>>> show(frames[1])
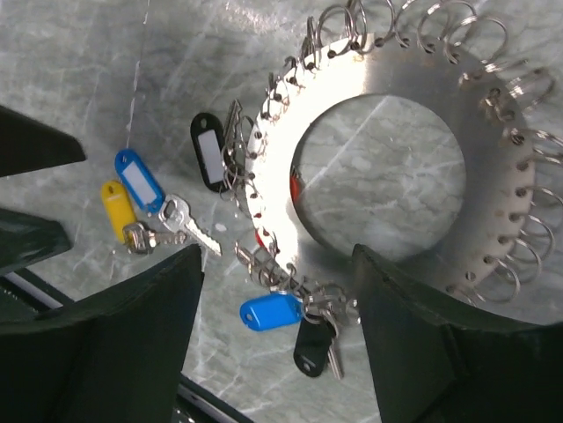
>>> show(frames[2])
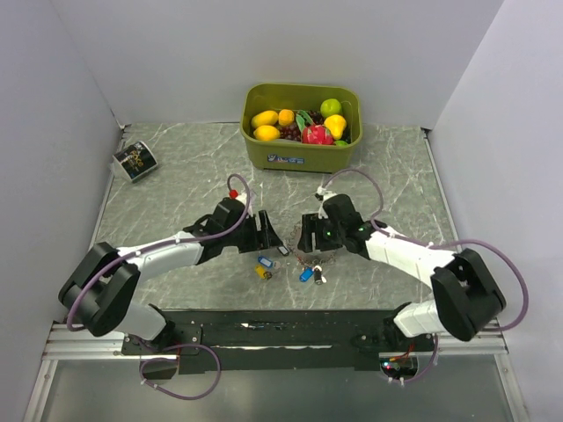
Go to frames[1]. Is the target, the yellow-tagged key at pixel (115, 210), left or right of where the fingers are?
Left.
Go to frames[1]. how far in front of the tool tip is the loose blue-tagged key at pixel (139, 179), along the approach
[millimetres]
Approx. 83 mm.
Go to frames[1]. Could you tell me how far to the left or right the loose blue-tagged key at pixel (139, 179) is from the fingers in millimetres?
Left 96 mm.
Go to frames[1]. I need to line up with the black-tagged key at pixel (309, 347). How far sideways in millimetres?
Right 19 mm.
